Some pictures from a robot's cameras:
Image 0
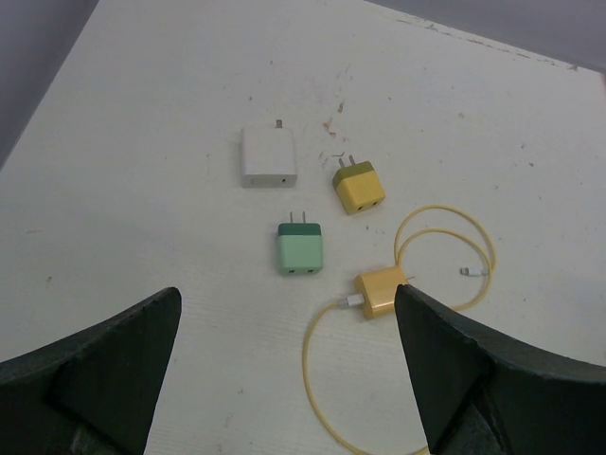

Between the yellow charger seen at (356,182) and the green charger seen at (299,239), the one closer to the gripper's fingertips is the green charger.
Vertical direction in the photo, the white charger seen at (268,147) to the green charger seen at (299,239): down.
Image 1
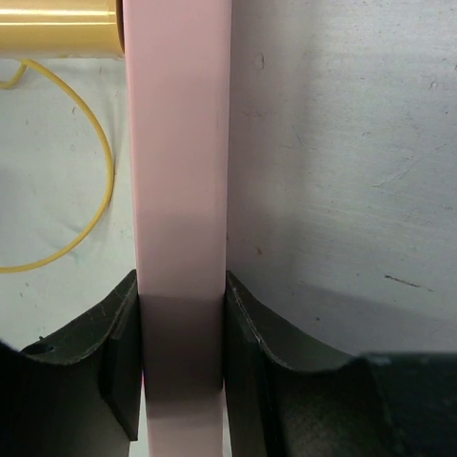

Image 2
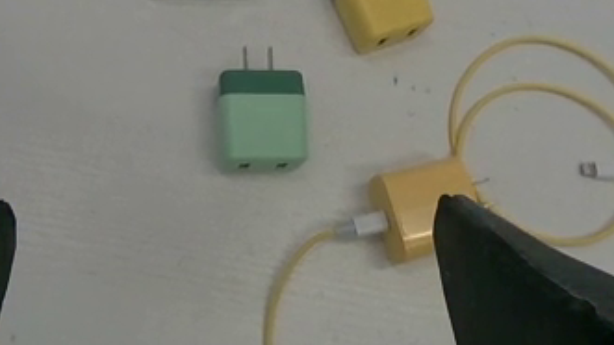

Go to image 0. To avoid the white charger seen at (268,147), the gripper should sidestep right.
